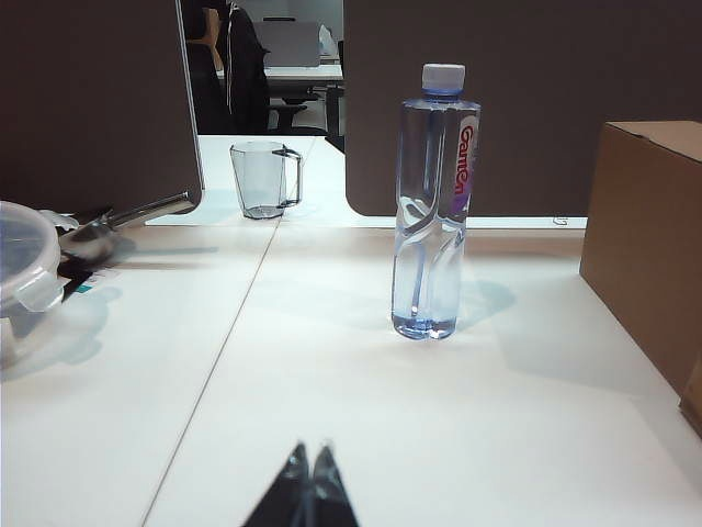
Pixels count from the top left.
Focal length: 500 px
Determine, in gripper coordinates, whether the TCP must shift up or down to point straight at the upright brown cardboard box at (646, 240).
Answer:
Down
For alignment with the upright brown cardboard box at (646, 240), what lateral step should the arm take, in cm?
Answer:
Right 25.3 cm
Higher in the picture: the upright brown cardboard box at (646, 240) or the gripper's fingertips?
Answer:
The upright brown cardboard box at (646, 240)
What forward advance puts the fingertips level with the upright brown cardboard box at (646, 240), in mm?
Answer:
Approximately 326 mm
